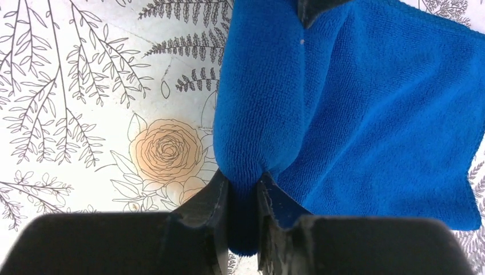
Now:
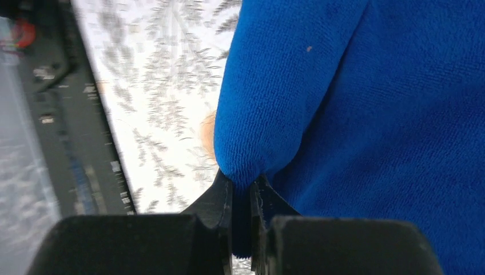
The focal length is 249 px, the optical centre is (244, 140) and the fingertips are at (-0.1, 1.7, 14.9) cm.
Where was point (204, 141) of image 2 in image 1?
[140, 164]
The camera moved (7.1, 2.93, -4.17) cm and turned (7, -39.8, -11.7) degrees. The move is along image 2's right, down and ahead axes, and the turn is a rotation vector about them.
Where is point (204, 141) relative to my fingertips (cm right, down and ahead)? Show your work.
In image 1: (140, 164)
Lens distortion: small
Corrected for the turn = (140, 164) rotated by (-7, 39.8, 11.7) degrees = (314, 191)
Shift in x = 314 - 204 = 110 px
Pixels from centre = 314 - 244 = 70 px
Depth = (focal length * move right - pixels from centre * move ahead) / shift = (249 * 7.1 - 70 * (-4.17)) / 110 = (1767.9 - (-291.9)) / 110 = 2059.8 / 110 = 18.7 cm
Right of the camera = (x - centre x) * depth / focal length = (204 - 244) * 18.7 / 249 = -3.0 cm
Down from the camera = (y - centre y) * depth / focal length = (141 - 140) * 18.7 / 249 = 0.1 cm
From the fingertips = (right, down, depth) - fingertips = (-3.0, 0.1, 18.7) - (-0.1, 1.7, 14.9) = (-2.9, -1.6, 3.8) cm
Between the fingers? no
